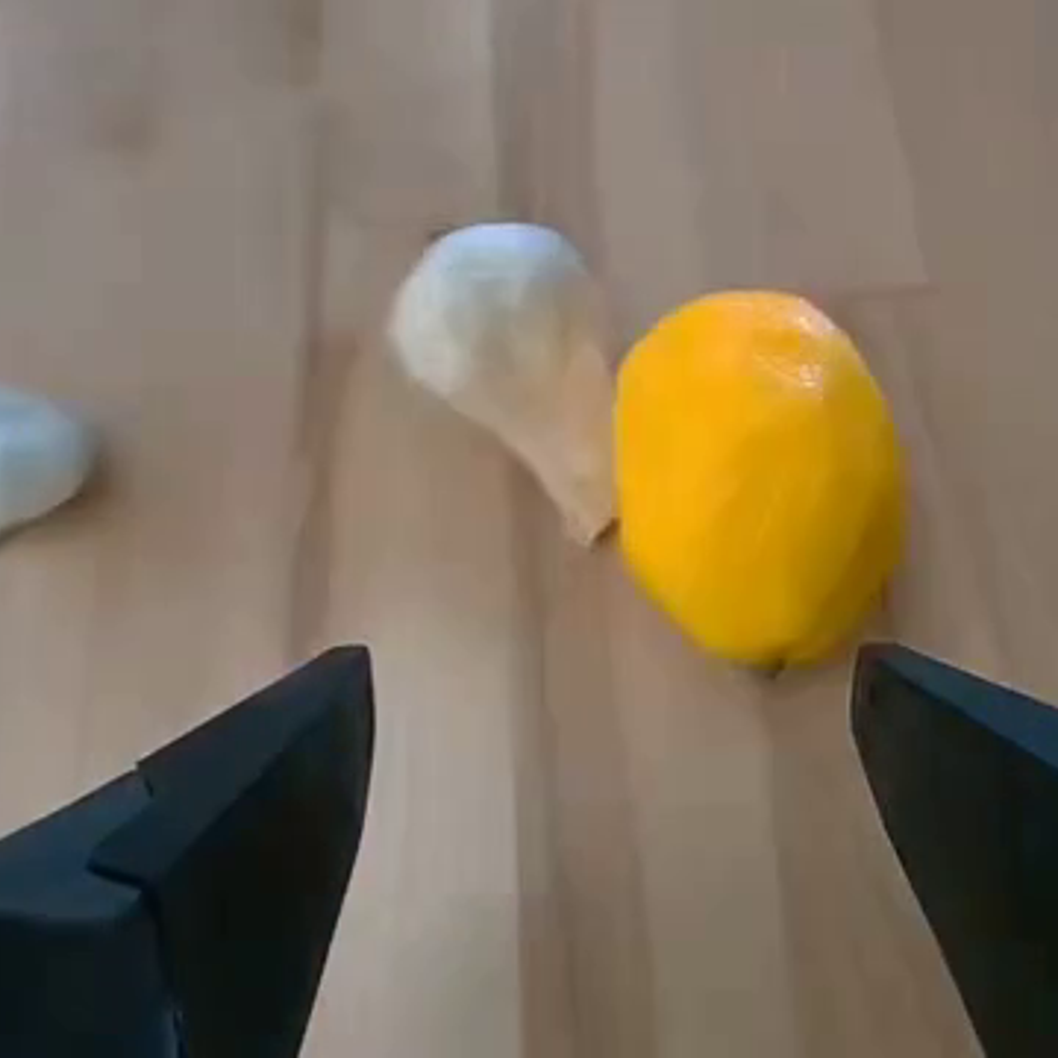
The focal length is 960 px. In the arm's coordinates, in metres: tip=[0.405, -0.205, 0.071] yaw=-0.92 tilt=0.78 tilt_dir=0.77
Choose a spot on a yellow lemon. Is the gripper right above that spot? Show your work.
Yellow lemon: at (753, 474)
Going straight down, the gripper lands at: (629, 798)
Offset right in the image ≈ 0.022 m
Offset up in the image ≈ 0.040 m
Image right, in the arm's axes = (cos(yaw), sin(yaw)) = (cos(-0.92), sin(-0.92)) = (0.606, -0.796)
Image up, in the arm's axes = (-sin(yaw), cos(yaw)) = (0.796, 0.606)
Move = offset right · image right + offset up · image up = 0.022 · (0.606, -0.796) + 0.040 · (0.796, 0.606) = (0.045, 0.007) m
Goal = tip + move = (0.405, -0.205) + (0.045, 0.007) = (0.450, -0.198) m
Length of the move = √(0.045² + 0.007²) = 0.046 m
Lined up (within 0.02 m)? 0.046 ≥ 0.02, so no
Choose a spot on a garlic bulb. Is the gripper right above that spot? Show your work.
Garlic bulb: at (512, 330)
Going straight down, the gripper lands at: (629, 798)
Offset right in the image ≈ -0.016 m
Offset up in the image ≈ 0.078 m
Image right, in the arm's axes = (cos(yaw), sin(yaw)) = (cos(-0.92), sin(-0.92)) = (0.606, -0.796)
Image up, in the arm's axes = (-sin(yaw), cos(yaw)) = (0.796, 0.606)
Move = offset right · image right + offset up · image up = -0.016 · (0.606, -0.796) + 0.078 · (0.796, 0.606) = (0.052, 0.060) m
Goal = tip + move = (0.405, -0.205) + (0.052, 0.060) = (0.457, -0.145) m
Length of the move = √(0.052² + 0.060²) = 0.079 m
Lined up (within 0.02 m)? 0.079 ≥ 0.02, so no
